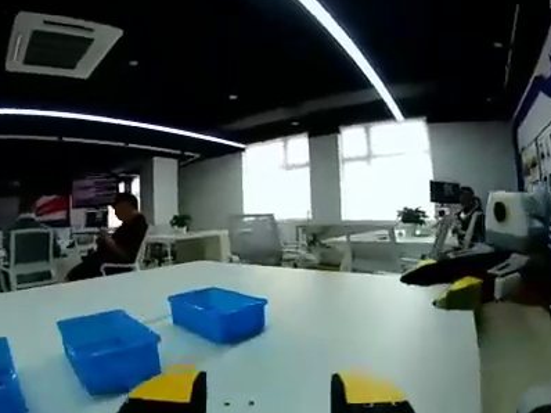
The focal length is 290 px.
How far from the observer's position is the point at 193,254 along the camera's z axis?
4792 millimetres

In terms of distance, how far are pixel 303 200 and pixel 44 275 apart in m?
4.308

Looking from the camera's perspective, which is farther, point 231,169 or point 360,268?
point 231,169

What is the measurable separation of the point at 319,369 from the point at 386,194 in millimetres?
4677

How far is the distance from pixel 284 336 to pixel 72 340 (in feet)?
1.162

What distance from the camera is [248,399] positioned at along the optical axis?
26.8 cm

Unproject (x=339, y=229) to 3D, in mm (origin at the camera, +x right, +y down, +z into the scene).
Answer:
(1097, 376, 4875)

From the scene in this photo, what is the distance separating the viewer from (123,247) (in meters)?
2.153

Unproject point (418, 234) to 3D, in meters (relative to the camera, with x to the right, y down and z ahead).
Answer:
(1.524, 0.264, 2.825)

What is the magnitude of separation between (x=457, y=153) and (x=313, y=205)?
2.718 metres

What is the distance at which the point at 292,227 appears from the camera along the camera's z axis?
17.476 ft

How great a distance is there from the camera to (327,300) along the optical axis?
0.667 m

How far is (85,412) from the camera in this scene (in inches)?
7.94

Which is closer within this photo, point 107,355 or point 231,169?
point 107,355

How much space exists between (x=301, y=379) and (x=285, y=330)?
16.7cm

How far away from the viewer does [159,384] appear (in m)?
0.086

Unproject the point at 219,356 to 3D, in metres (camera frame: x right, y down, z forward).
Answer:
(-0.080, 0.216, 0.377)

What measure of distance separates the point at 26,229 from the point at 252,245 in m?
2.012

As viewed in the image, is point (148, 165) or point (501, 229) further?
point (148, 165)

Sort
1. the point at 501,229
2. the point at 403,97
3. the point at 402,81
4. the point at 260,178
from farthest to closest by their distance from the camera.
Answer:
the point at 260,178 → the point at 403,97 → the point at 402,81 → the point at 501,229

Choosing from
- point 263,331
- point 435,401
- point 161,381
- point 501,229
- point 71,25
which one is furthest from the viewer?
point 71,25

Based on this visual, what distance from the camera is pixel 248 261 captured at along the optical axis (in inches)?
90.27

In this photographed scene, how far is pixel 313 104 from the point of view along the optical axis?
4291 millimetres
